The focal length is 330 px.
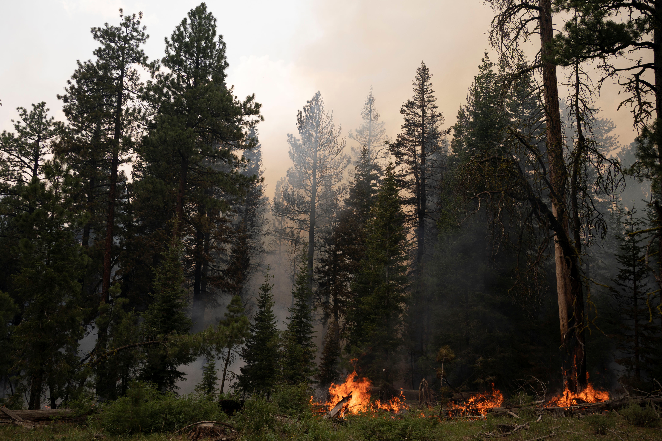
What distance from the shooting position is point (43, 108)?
65.6ft

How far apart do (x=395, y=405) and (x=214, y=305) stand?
52.0 ft

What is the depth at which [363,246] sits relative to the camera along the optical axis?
25.3 m

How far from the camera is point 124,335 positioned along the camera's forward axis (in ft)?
44.6

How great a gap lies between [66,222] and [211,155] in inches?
339

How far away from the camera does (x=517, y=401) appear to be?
10.4 meters

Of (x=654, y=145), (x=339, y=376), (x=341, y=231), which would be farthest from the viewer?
(x=341, y=231)

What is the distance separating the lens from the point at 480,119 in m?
18.9

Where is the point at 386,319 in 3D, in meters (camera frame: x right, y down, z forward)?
(3.26, 5.84, 19.27)

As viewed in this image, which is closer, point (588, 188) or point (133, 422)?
point (133, 422)

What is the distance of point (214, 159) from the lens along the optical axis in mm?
22125

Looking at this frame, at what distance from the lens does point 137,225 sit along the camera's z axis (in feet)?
73.4

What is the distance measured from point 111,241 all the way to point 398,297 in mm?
15993

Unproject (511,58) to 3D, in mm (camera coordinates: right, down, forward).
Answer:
(5799, -5225, 10562)

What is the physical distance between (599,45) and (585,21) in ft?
2.07

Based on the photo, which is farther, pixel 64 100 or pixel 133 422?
pixel 64 100

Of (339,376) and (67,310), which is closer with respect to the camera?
(67,310)

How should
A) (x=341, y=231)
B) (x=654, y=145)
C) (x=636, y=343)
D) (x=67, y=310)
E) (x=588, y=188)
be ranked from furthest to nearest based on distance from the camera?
(x=341, y=231), (x=636, y=343), (x=67, y=310), (x=588, y=188), (x=654, y=145)

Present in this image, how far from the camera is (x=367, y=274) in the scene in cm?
2039

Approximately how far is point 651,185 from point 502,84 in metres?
4.87

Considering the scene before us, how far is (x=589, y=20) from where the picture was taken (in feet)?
24.2

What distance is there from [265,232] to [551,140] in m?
38.7

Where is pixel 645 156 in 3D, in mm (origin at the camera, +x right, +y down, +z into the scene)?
(6982, -1414, 7273)
